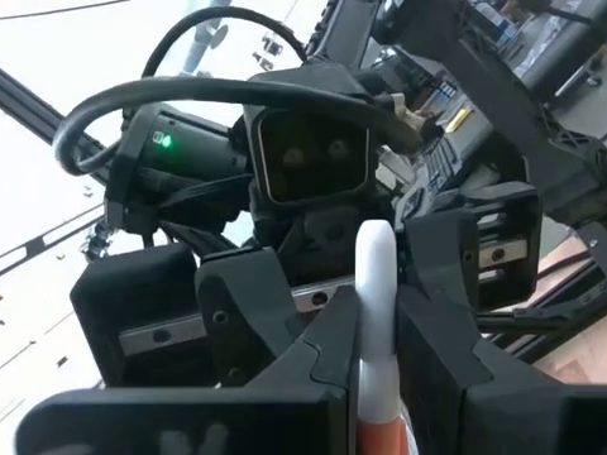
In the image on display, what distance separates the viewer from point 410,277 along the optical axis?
14.6 cm

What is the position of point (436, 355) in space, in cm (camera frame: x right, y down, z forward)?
(2.3, 2.2, 6.8)

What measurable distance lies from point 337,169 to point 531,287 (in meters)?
0.108

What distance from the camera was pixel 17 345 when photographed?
9.670 feet

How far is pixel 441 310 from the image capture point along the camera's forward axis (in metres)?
0.086

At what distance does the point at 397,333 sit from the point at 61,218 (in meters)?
3.840

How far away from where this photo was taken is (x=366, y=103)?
0.149m

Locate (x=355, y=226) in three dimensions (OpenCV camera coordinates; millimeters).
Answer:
(22, 0, 172)

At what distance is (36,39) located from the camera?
3.190 meters

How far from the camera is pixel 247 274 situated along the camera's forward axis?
13.9 centimetres

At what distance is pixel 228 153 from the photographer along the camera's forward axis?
0.223 meters

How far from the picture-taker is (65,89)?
3348 mm

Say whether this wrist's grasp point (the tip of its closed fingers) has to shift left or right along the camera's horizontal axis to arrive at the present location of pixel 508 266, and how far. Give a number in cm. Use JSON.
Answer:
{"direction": "right", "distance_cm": 7.6}

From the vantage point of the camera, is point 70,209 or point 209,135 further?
point 70,209

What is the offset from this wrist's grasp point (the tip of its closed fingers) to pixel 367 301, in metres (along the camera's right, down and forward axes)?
(-0.004, -0.001, -0.011)

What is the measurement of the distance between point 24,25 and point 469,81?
12.259ft

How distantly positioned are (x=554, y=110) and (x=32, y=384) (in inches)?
166.08

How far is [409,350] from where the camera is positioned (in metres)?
0.085

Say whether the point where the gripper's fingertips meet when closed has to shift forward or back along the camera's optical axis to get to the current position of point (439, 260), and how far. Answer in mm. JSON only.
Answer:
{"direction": "forward", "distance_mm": 34}

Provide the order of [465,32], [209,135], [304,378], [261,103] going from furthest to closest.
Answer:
[465,32], [209,135], [261,103], [304,378]

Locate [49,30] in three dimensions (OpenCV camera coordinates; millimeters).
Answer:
(-1896, -1477, 3220)

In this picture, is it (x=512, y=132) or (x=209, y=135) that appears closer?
(x=209, y=135)

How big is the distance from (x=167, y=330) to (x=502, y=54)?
4.049ft

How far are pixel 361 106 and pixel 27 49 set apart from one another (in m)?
3.880

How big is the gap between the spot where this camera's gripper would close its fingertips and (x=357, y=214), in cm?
6.9

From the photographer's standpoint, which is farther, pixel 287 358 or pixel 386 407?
pixel 386 407

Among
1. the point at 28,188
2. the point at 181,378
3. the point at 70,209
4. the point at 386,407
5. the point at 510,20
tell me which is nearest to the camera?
the point at 386,407
